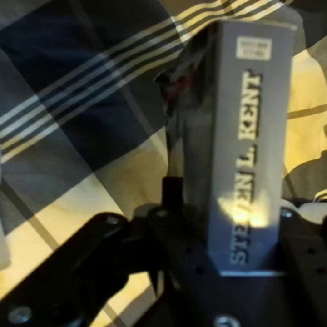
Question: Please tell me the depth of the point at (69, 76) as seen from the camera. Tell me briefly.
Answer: The z-distance from the camera to the point at (69, 76) is 316 millimeters.

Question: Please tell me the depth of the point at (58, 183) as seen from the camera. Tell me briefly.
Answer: The z-distance from the camera to the point at (58, 183) is 336 millimeters.

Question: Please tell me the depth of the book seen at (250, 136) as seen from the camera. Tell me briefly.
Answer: The z-distance from the camera to the book seen at (250, 136) is 101 millimeters.

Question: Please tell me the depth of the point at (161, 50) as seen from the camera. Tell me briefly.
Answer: The z-distance from the camera to the point at (161, 50) is 341 millimeters.

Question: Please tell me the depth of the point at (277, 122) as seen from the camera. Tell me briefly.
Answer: The z-distance from the camera to the point at (277, 122) is 102 millimeters.

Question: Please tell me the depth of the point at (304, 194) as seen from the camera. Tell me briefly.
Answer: The z-distance from the camera to the point at (304, 194) is 486 millimeters.

